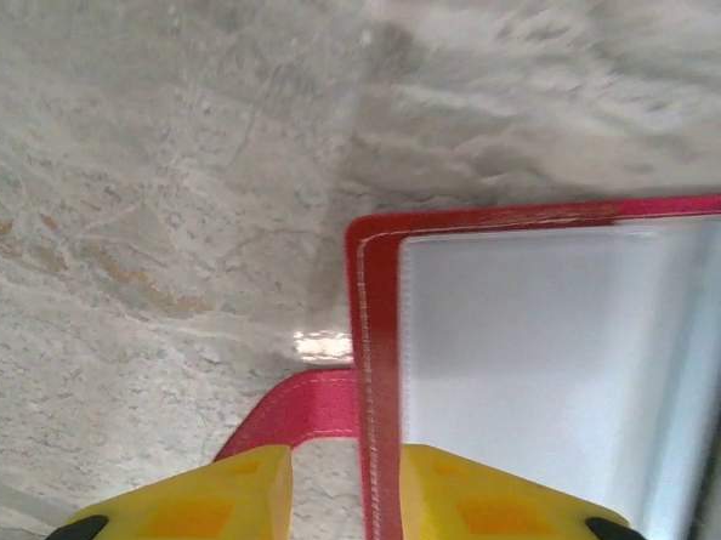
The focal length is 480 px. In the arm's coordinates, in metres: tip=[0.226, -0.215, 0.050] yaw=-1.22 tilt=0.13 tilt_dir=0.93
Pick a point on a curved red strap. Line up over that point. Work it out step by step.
Curved red strap: at (295, 413)
Spot straight below the gripper: (353, 395)
Offset right in the image ≈ -0.016 m
Offset up in the image ≈ -0.008 m
Image right, in the arm's axes = (cos(yaw), sin(yaw)) = (cos(-1.22), sin(-1.22)) = (0.344, -0.939)
Image up, in the arm's axes = (-sin(yaw), cos(yaw)) = (0.939, 0.344)
Move = offset right × image right + offset up × image up = -0.016 × (0.344, -0.939) + (-0.008) × (0.939, 0.344) = (-0.013, 0.012) m
Goal = tip + move = (0.226, -0.215) + (-0.013, 0.012) = (0.213, -0.203) m
Length of the move = √((-0.013)² + 0.012²) = 0.018 m
Already lined up (within 0.02 m)? 0.018 < 0.02, so yes
